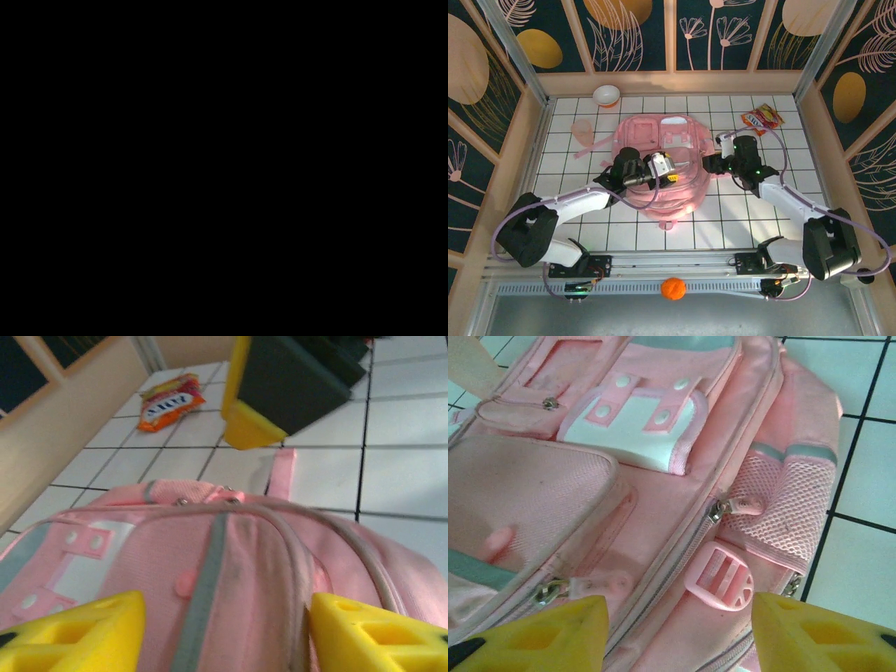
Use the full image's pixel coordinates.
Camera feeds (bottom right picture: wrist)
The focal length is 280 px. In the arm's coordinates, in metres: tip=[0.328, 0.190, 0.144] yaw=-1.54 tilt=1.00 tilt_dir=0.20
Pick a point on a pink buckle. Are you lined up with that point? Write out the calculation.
Pink buckle: at (720, 584)
Spot straight below the gripper: (713, 631)
Error right in the picture ≈ 0.007 m
Error up in the picture ≈ 0.025 m
Picture right, in the arm's axes = (cos(yaw), sin(yaw)) = (cos(-1.54), sin(-1.54)) = (0.031, -1.000)
Picture up, in the arm's axes = (-sin(yaw), cos(yaw)) = (1.000, 0.031)
Move = error right × picture right + error up × picture up = 0.007 × (0.031, -1.000) + 0.025 × (1.000, 0.031) = (0.025, -0.006) m
Goal = tip + move = (0.328, 0.190) + (0.025, -0.006) = (0.353, 0.184) m
Distance to move = √(0.025² + (-0.006)²) = 0.026 m
Lined up (within 0.02 m)? 0.026 ≥ 0.02, so no
